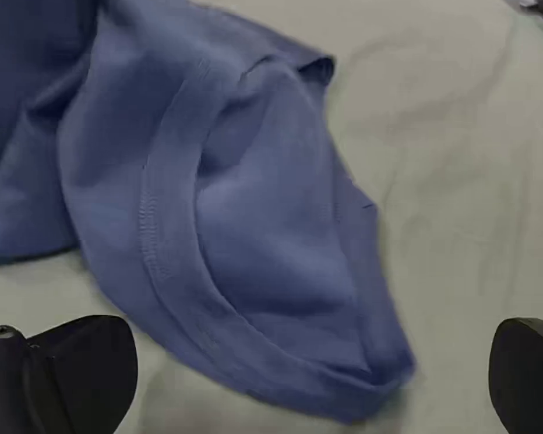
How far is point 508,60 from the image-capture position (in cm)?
29.9

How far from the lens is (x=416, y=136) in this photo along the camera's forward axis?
0.634 ft

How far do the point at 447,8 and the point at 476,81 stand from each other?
8.08 inches

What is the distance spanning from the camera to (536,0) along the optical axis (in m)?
1.278

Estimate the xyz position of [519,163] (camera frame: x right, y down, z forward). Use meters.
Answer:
(0.184, -0.034, 0.197)

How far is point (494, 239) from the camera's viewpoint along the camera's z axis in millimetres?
159

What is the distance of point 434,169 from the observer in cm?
18.1

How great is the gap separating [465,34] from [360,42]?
0.190 meters

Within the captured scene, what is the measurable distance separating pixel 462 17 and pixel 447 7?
0.027 m

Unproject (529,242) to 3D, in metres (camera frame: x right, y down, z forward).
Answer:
(0.155, 0.022, 0.160)

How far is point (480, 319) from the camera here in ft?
0.446

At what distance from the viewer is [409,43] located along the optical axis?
10.42 inches

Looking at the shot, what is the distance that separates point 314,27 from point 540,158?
8.87 inches

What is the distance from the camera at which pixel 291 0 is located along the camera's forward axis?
0.274 metres

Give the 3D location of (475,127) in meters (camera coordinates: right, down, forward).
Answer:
(0.153, -0.064, 0.209)

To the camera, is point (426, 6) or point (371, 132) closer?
point (371, 132)

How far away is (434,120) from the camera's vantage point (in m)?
0.206

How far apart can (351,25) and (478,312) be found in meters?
0.261

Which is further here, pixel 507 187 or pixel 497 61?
pixel 497 61

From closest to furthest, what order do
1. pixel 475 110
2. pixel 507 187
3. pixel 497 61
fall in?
pixel 507 187
pixel 475 110
pixel 497 61

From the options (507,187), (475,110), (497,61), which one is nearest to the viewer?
(507,187)

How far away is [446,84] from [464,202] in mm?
127
